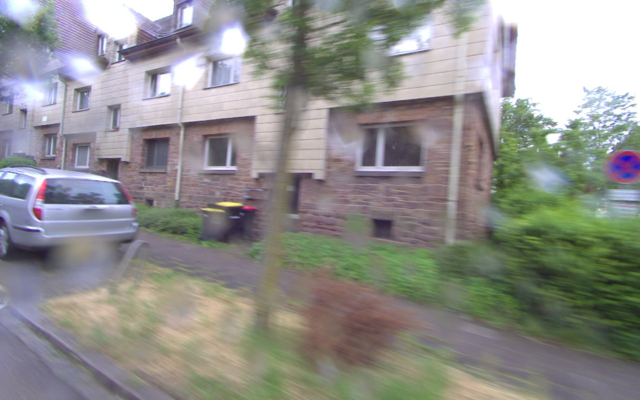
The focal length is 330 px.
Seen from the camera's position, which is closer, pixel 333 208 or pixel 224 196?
pixel 333 208

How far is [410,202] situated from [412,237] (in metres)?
0.81

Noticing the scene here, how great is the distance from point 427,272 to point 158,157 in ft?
37.9

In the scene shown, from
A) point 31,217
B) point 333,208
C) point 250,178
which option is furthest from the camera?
point 250,178

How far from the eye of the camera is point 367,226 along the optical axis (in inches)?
325

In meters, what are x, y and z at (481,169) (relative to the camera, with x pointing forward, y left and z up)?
(9.61, -4.66, 1.10)

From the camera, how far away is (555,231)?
4638mm

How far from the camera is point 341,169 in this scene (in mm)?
8721

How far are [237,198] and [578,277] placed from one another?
8.77 metres

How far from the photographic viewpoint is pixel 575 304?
4.42m

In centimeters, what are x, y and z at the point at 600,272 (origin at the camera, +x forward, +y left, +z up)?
(422, -358, -79)

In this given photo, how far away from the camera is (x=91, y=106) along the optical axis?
1537 cm

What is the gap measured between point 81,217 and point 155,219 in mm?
4869

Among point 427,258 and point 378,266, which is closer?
point 378,266

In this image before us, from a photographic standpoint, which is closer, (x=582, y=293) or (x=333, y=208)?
(x=582, y=293)

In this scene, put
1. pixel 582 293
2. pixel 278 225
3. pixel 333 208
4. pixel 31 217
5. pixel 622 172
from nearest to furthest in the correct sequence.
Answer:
pixel 278 225 → pixel 582 293 → pixel 31 217 → pixel 622 172 → pixel 333 208

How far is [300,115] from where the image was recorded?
10.1 feet

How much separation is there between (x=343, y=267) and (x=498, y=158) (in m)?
10.8

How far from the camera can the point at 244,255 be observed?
7.56m

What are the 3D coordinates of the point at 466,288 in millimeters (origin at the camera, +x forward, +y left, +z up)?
(5627, -2478, -1302)

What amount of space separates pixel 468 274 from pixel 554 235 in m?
1.62

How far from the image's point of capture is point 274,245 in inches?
120

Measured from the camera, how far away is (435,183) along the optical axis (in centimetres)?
751
